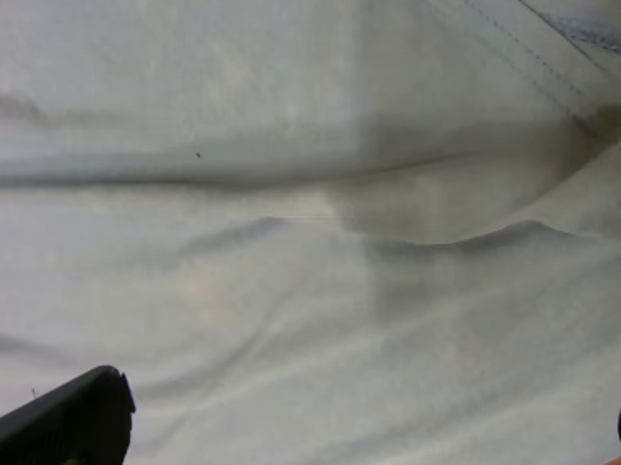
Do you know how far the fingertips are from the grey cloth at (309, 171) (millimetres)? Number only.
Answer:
113
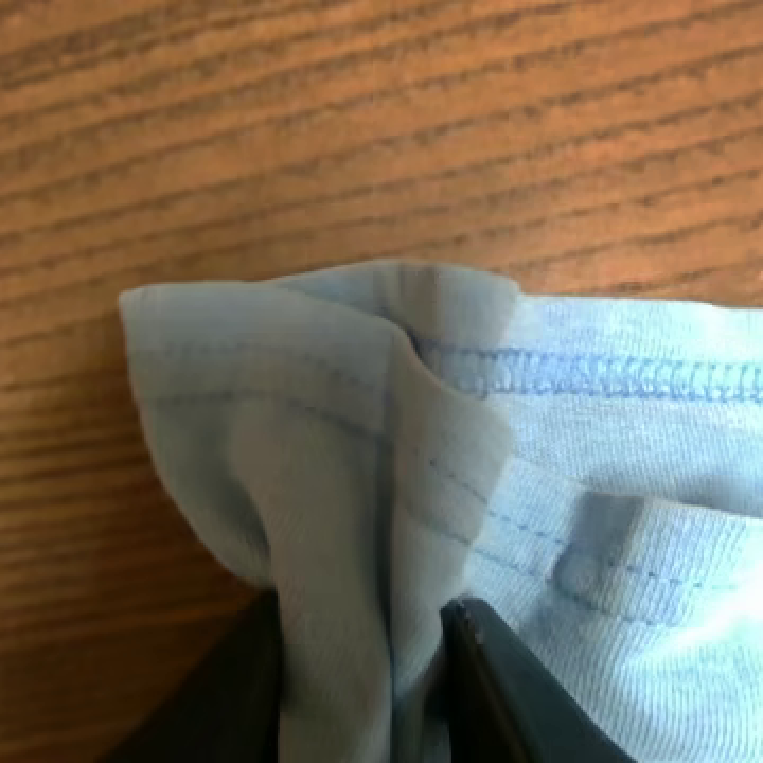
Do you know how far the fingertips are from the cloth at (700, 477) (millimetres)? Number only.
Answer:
52
